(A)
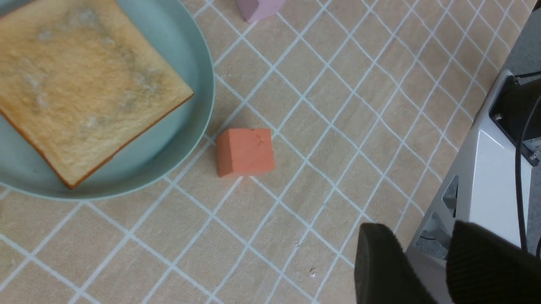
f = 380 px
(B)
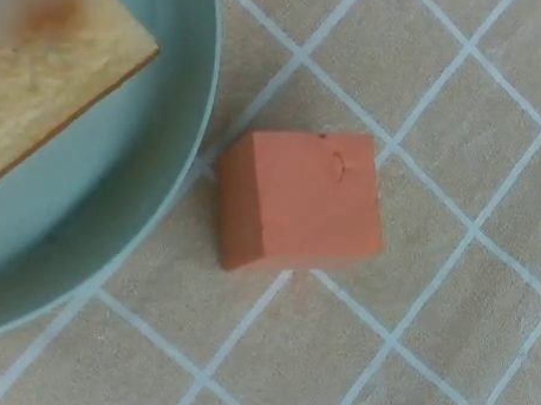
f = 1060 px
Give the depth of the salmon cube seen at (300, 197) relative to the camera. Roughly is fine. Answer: approximately 29cm
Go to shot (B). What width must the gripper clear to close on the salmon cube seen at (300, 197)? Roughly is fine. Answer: approximately 5cm
